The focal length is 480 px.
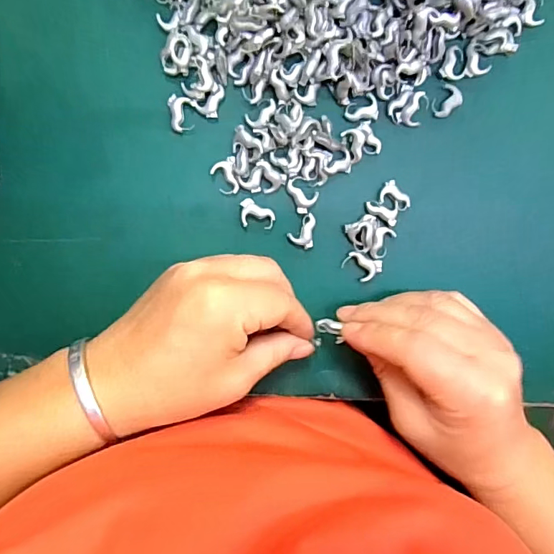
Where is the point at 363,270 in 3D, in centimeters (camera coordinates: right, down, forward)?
(5.3, -0.5, 29.1)

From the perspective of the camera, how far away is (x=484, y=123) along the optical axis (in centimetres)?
29.0

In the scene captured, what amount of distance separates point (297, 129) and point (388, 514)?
0.202 metres

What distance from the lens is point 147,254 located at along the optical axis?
11.37 inches

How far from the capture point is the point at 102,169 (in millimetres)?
282

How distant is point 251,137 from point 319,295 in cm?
10.3

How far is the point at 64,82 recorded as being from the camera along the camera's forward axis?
0.276m

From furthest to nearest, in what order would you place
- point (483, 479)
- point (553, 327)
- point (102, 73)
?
point (553, 327), point (102, 73), point (483, 479)

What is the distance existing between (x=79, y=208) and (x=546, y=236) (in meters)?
0.291

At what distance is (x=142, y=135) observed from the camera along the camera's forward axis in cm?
28.0

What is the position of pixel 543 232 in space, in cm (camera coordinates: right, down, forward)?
(17.0, -2.9, 30.0)

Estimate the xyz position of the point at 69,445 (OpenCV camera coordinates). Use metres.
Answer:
(-0.091, 0.074, 0.214)

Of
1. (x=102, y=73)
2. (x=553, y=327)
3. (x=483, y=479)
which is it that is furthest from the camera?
(x=553, y=327)

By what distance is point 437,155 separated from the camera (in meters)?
0.290

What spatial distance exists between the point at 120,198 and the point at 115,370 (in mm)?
113

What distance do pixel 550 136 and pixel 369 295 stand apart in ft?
0.502

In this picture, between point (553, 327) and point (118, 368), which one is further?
point (553, 327)

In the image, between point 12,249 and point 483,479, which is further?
point 12,249

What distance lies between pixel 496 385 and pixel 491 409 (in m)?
0.011

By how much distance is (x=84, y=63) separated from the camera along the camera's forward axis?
27.5cm

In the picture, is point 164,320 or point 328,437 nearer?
point 164,320

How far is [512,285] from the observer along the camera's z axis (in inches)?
11.91

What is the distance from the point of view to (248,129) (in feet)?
0.908
